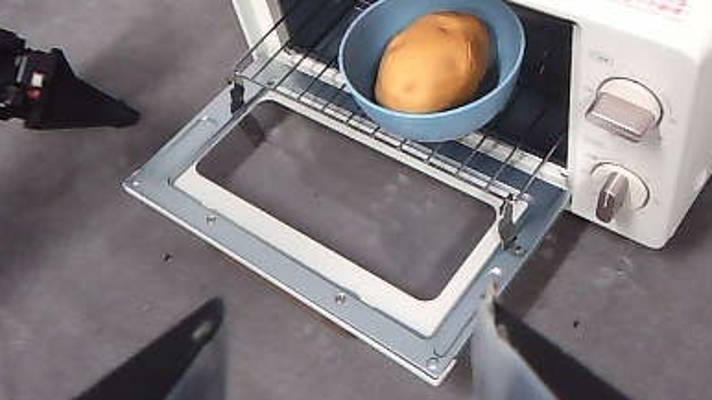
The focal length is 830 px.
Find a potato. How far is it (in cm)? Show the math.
Position in the image: (434, 65)
Edge pixels: (380, 61), (491, 61)
Apparent size = 491 − 380 = 111 px
Real size ≈ 7.1 cm
Distance from the camera = focal length × real size ÷ apparent size = 830 × 7.1 ÷ 111 = 53.1 cm
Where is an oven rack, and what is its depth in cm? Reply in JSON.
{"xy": [286, 69], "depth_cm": 68.0}
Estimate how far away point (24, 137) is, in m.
0.734
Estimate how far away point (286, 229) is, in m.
0.613
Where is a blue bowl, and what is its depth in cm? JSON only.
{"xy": [364, 43], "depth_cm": 55.7}
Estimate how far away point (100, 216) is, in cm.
66.6
